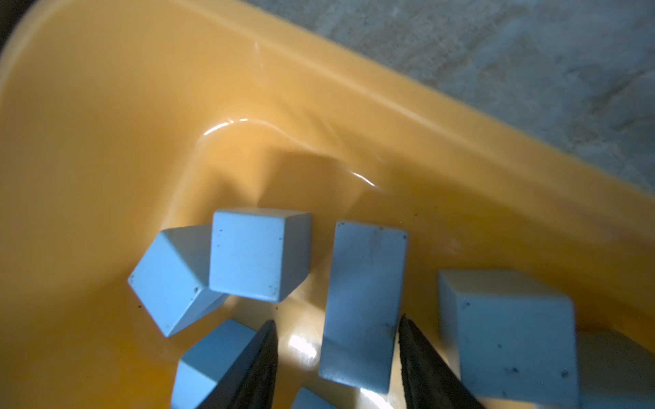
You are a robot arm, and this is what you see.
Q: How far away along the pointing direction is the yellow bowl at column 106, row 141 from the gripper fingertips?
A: Approx. 3 centimeters.
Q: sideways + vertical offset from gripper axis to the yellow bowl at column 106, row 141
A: Move 10 centimeters to the left and 7 centimeters up.
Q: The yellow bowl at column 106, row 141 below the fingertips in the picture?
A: No.
